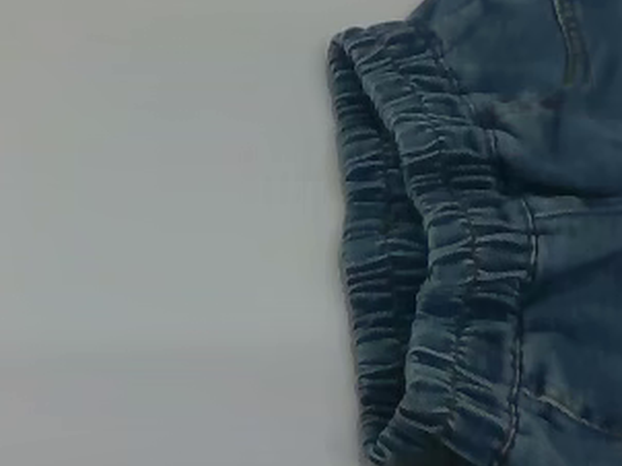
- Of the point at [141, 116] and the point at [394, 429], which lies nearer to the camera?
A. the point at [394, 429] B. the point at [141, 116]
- A
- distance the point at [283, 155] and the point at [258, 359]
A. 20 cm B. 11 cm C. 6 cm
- B
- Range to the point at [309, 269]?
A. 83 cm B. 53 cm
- B
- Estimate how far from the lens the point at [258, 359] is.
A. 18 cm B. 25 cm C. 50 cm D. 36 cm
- C
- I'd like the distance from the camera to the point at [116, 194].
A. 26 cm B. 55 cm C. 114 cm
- B
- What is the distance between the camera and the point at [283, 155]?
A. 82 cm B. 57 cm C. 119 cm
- B
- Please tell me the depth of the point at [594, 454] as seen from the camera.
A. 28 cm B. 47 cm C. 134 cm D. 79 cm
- B
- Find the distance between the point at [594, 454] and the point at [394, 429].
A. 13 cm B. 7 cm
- B
